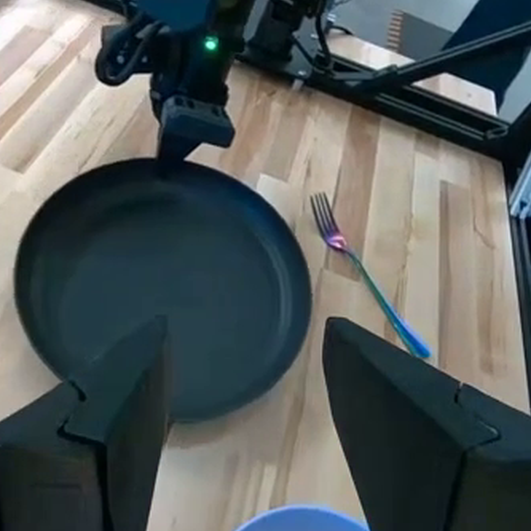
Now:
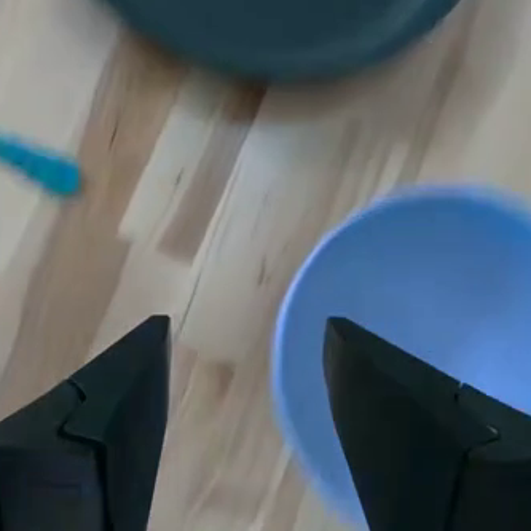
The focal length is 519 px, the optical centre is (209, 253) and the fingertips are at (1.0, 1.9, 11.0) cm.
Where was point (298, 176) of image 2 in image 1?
[198, 491]
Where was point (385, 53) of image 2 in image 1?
[254, 394]
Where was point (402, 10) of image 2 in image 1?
[267, 358]
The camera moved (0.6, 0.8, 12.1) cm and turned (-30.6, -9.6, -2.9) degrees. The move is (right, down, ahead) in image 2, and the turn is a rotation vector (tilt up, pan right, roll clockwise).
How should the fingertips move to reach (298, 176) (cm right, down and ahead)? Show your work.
In image 1: (198, 491)
Lens distortion: small, but there's too little parallax to triangulate reliably
Estimated depth ≈ 28.8 cm
Right of the camera = (x − centre x) × depth / focal length = (298 − 209) × 28.8 / 519 = 4.9 cm
Down from the camera = (y − centre y) × depth / focal length = (176 − 253) × 28.8 / 519 = -4.3 cm
From the fingertips = (right, down, depth) − fingertips = (4.9, -4.3, 28.8) − (1.0, 1.9, 11.0) = (3.9, -6.2, 17.8) cm
Between the fingers? no
